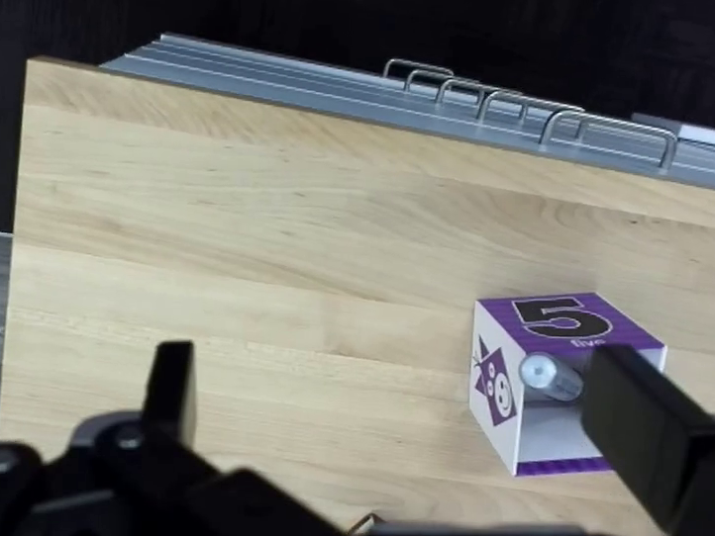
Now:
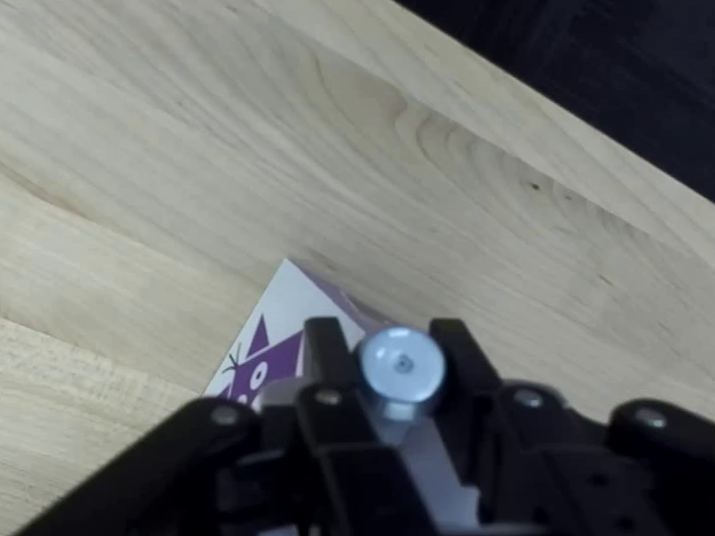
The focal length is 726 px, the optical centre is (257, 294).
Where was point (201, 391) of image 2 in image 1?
[464, 373]
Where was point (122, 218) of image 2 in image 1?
[405, 297]
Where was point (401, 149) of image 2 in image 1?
[547, 225]
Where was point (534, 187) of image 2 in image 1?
[633, 222]
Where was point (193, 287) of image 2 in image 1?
[447, 321]
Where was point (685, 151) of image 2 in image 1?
out of view
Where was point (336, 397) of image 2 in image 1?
on the gripper
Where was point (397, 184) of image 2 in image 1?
[549, 243]
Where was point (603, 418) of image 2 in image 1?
[712, 338]
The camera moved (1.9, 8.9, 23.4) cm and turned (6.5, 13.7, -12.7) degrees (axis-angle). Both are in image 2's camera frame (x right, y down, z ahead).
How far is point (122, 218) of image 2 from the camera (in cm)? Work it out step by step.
In image 1: (405, 297)
Lens distortion: small
Without the rotation = (405, 297) rotated by (-6.5, -13.7, 12.7) degrees = (218, 392)
Disparity in y = 392 − 218 = 174 px
Pixels from centre = 392 − 294 = 98 px
Depth = (focal length × move down − pixels from centre × move ahead) / disparity = (726 × 8.9 − 98 × 23.4) / 174 = (6461.4 − 2293.2) / 174 = 4168.2 / 174 = 24.0 cm
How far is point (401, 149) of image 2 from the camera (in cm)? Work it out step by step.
In image 1: (547, 225)
Lens distortion: small
Without the rotation = (547, 225) rotated by (-6.5, -13.7, 12.7) degrees = (360, 352)
Disparity in y = 352 − 149 = 203 px
Pixels from centre = 352 − 294 = 58 px
Depth = (focal length × move down − pixels from centre × move ahead) / disparity = (726 × 8.9 − 58 × 23.4) / 203 = (6461.4 − 1357.2) / 203 = 5104.2 / 203 = 25.1 cm
